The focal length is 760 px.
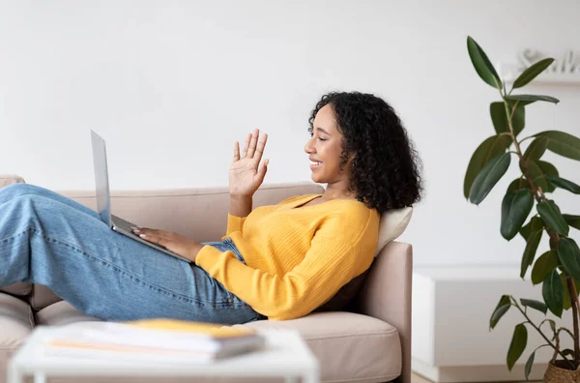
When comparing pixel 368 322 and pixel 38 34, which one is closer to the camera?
pixel 368 322

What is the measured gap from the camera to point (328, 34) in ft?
11.5

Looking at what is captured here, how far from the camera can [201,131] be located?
11.1 feet

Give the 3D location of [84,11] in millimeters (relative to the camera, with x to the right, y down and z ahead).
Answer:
(-872, -765, 3238)

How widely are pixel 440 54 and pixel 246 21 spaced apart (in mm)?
939

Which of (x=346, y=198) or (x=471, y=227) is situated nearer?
(x=346, y=198)

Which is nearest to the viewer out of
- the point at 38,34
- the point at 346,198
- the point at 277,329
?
the point at 277,329

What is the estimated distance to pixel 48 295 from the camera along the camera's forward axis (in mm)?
2332

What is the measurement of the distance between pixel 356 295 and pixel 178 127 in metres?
1.45

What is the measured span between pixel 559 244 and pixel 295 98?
4.85 feet

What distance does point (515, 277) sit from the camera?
120 inches

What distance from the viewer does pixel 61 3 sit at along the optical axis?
10.6 feet

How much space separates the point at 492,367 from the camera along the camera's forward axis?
9.91 feet

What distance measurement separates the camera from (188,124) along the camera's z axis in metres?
3.38

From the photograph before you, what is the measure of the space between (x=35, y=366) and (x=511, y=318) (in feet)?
7.64

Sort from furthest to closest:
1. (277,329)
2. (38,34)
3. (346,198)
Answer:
(38,34)
(346,198)
(277,329)

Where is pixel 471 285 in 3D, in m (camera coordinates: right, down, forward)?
(0.70, 0.36, 2.94)

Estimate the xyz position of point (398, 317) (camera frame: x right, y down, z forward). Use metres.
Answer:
(0.29, 0.33, 2.03)

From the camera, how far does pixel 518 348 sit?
255cm

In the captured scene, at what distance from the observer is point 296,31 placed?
3457 millimetres

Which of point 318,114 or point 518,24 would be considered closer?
point 318,114

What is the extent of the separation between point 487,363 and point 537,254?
37.8 inches

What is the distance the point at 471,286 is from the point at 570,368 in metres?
0.50
